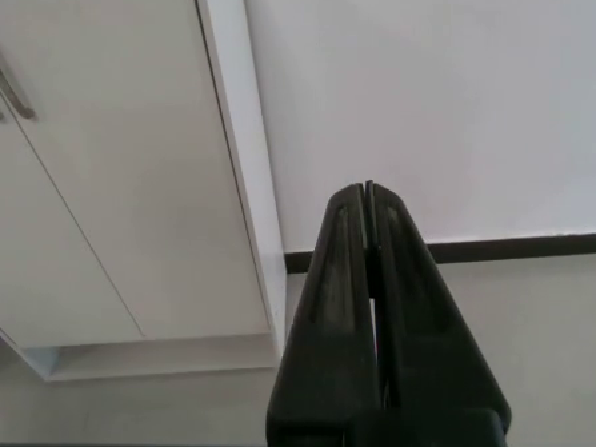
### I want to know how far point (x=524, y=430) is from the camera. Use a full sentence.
Relative to the camera, point (x=524, y=430) sits at a depth of 91.0 cm.

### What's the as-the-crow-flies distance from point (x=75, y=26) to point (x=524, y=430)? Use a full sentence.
Between point (x=75, y=26) and point (x=524, y=430), the distance is 109.5 cm.

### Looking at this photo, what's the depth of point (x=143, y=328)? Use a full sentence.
The estimated depth of point (x=143, y=328) from the camera is 101.8 cm.

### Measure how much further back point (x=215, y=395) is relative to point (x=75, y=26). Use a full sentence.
The difference in camera distance, point (x=215, y=395) minus point (x=75, y=26), is 48.4 cm.

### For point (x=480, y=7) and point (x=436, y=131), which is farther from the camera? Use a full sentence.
Of the pair point (x=480, y=7) and point (x=436, y=131), the one farther out is point (x=436, y=131).

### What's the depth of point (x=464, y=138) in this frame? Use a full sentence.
The z-distance from the camera to point (x=464, y=138) is 101.8 cm.

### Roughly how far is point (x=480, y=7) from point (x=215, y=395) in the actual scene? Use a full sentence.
The estimated distance from point (x=215, y=395) to point (x=480, y=7) is 100.7 cm.

